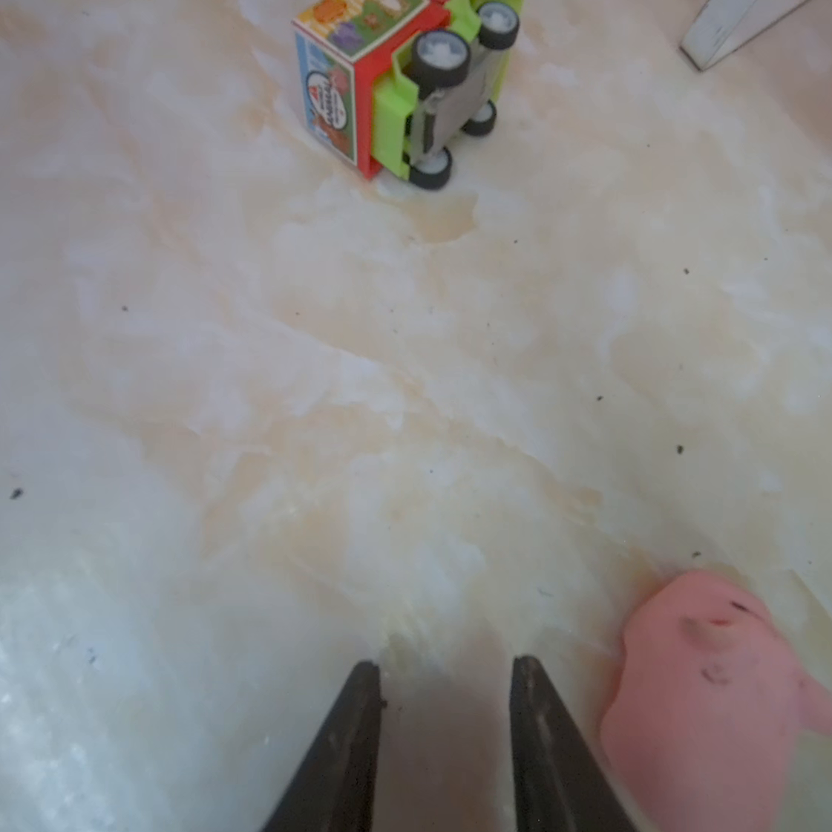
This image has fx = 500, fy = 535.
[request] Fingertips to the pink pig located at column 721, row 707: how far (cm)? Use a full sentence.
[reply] The straight-line distance between the gripper tips and the pink pig located at column 721, row 707 is 5.1 cm.
